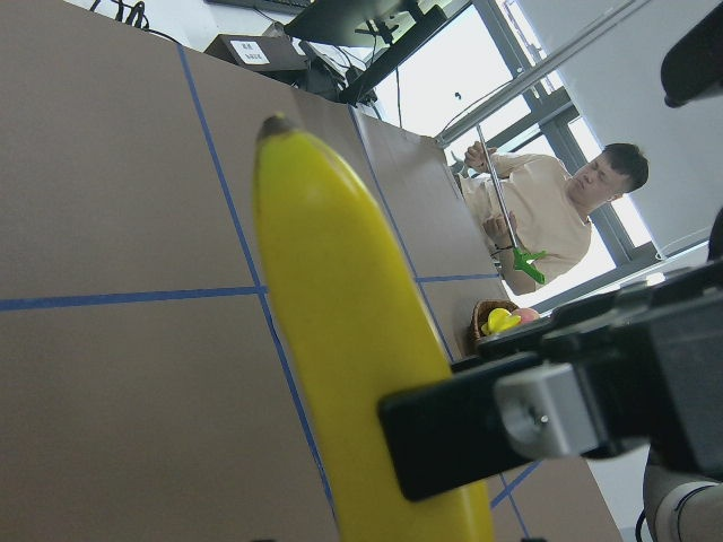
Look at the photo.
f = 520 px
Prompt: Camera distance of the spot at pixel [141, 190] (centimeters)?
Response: 60.4 cm

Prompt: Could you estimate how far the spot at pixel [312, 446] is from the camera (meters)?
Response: 0.625 m

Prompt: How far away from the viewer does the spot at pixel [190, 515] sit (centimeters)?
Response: 48.0 cm

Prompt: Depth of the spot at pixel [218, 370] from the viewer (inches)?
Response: 22.5 in

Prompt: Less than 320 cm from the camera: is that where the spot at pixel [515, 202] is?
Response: yep

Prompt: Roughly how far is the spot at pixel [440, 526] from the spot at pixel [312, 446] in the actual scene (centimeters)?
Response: 52.9 cm

